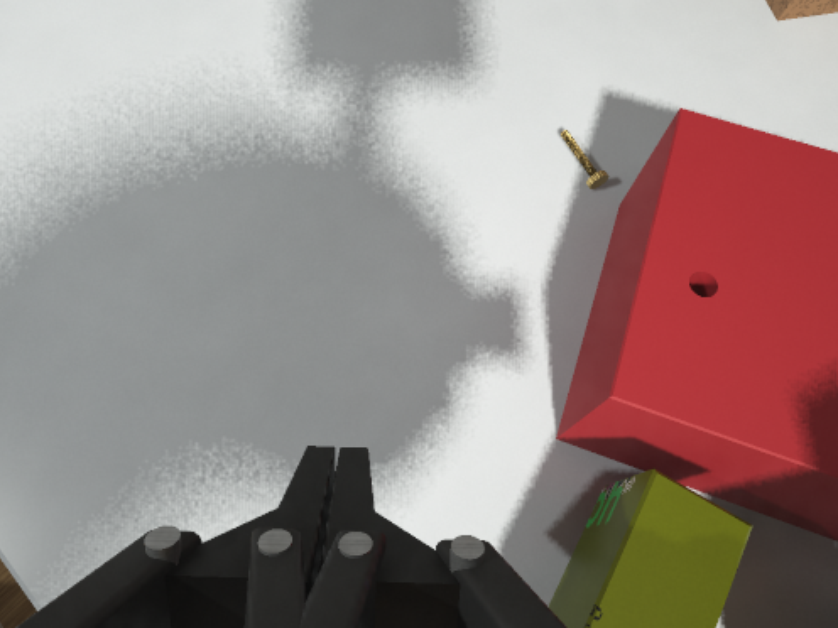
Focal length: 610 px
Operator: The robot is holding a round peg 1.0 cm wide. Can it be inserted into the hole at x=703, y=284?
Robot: no
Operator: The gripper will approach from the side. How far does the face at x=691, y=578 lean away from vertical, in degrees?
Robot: 90
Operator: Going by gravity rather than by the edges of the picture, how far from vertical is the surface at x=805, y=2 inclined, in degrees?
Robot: 0
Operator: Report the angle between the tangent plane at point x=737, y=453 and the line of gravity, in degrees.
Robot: 0
